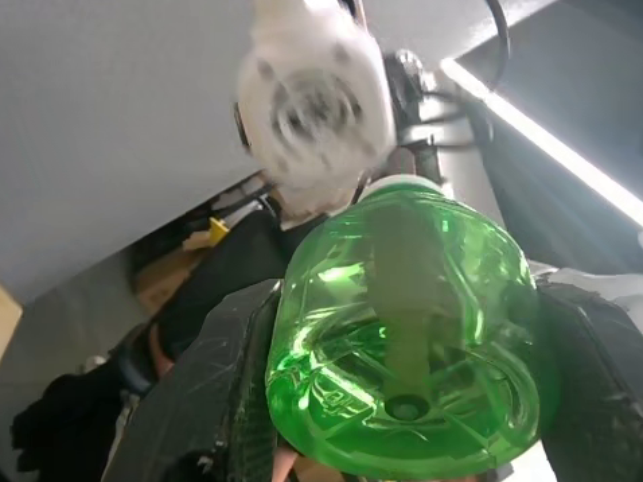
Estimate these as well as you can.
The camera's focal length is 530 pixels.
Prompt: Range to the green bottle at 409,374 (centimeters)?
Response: 7.6 cm.

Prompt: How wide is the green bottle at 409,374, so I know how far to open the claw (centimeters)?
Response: 4.1 cm.

